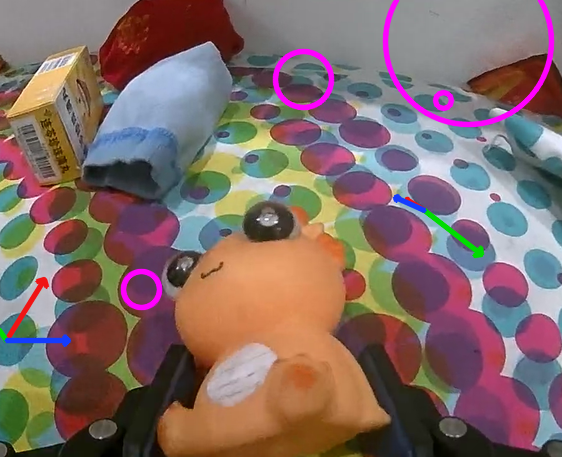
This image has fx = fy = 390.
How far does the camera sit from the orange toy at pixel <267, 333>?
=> Around 0.088 m.
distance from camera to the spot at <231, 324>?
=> 0.090 m.
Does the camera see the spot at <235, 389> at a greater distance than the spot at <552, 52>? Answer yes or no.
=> no
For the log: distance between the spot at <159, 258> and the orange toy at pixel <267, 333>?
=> Close to 0.084 m.
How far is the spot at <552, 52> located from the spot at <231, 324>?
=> It's about 0.304 m.
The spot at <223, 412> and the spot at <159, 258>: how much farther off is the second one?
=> The gap is 0.081 m.
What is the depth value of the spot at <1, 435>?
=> About 0.099 m.
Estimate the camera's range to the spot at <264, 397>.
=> Roughly 0.073 m from the viewpoint.
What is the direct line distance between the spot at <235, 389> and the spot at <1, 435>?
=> 0.104 m or so.
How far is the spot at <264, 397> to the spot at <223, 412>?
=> Roughly 0.010 m.
